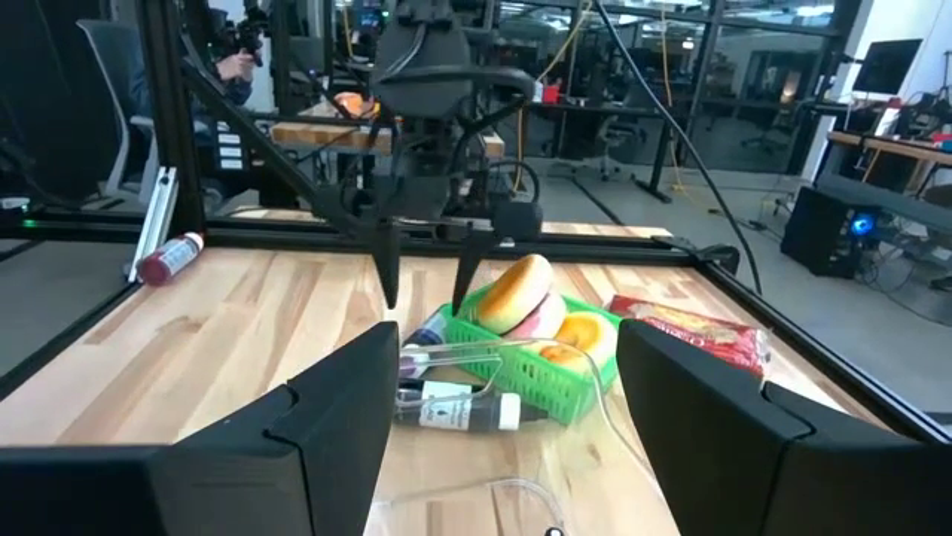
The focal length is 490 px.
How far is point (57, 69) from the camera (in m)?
2.83
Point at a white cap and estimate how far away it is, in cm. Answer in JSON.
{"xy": [510, 401], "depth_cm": 36.9}
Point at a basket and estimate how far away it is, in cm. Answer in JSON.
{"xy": [557, 389], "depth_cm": 38.1}
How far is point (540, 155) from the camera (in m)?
4.54
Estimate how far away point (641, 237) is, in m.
0.80
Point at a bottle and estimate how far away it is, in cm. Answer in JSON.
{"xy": [180, 250], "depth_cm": 57.0}
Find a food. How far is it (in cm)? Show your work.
Location: (516, 292)
Edge pixels: (485, 326), (548, 263)
Span in the image = sqrt((548 - 485)^2 + (326 - 263)^2) = 89 px
Actual span: about 8.0 cm
Depth = focal length * actual span / span in the image = 490 * 8.0 / 89 = 44.0 cm
